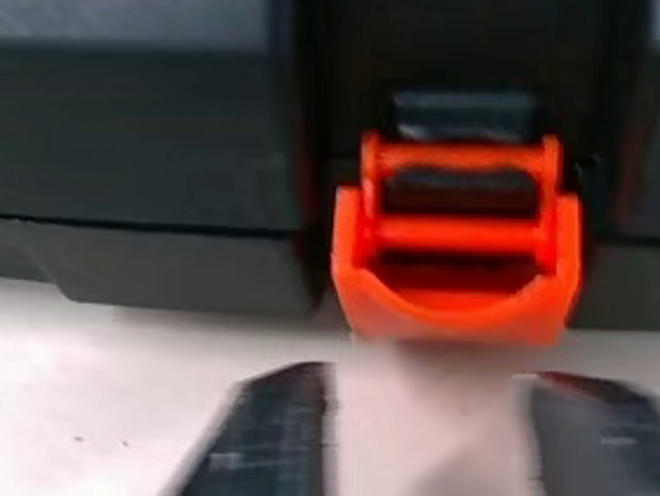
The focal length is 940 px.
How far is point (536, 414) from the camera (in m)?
0.114
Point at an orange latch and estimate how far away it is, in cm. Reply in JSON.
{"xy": [473, 259], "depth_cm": 11.3}
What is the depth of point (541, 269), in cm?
11.0
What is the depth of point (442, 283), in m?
0.115
